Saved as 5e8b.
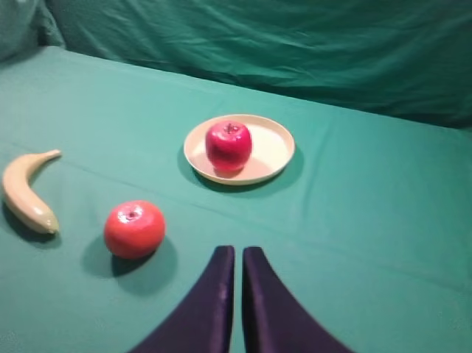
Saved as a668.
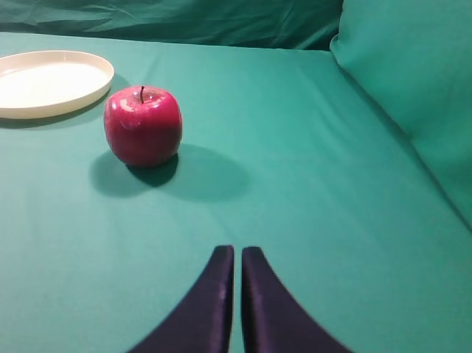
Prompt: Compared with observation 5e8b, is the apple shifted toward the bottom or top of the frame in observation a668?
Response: Top

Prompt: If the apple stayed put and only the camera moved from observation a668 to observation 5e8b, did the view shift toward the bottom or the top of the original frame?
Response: The top

